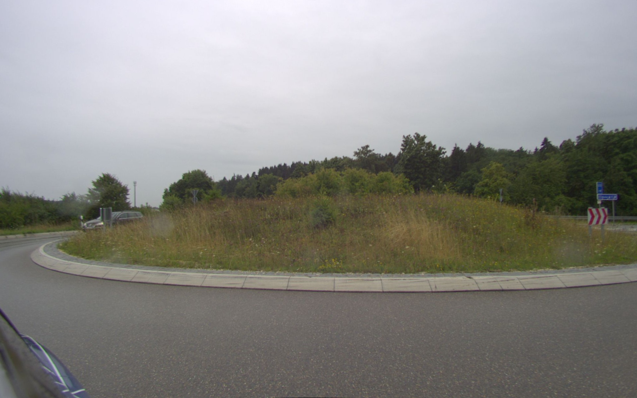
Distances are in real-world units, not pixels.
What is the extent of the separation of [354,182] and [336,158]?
52984 millimetres

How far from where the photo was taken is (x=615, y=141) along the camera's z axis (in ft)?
140

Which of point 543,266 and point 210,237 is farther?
point 210,237

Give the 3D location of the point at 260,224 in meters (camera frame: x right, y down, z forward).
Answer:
(-1.66, 0.81, 10.37)

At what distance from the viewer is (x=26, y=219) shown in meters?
28.4

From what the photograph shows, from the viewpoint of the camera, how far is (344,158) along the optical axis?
68.0 m

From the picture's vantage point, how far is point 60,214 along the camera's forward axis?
29.9m

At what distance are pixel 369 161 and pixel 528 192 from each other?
22.9m

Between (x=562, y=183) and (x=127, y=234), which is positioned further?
(x=562, y=183)

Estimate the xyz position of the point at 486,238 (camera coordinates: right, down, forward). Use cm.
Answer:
(461, 106, 883)

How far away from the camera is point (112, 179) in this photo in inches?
1351

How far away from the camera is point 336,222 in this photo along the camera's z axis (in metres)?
10.1

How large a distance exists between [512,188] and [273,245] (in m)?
46.3

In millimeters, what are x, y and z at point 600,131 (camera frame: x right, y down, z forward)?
(37566, -8423, 43293)

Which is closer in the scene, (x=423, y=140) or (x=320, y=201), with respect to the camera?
(x=320, y=201)

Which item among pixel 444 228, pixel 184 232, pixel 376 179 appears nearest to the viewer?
pixel 444 228

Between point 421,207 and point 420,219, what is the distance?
8.91ft

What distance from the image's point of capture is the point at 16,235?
72.2 feet

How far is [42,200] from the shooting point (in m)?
34.1

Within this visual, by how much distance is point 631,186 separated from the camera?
1602 inches

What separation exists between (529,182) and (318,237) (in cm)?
4398

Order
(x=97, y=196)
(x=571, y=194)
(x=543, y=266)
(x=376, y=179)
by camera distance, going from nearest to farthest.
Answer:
(x=543, y=266)
(x=376, y=179)
(x=97, y=196)
(x=571, y=194)

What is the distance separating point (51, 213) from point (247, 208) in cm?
2667
